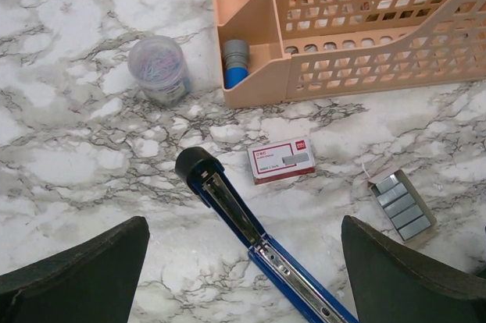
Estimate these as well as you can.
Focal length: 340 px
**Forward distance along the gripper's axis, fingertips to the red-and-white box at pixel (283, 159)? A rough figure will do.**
17 cm

